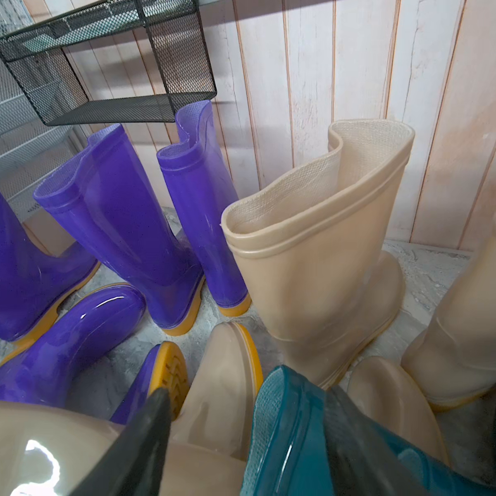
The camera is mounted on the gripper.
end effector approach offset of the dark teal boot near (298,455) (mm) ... 26
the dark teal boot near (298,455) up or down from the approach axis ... down
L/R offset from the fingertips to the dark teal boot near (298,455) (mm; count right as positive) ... 26
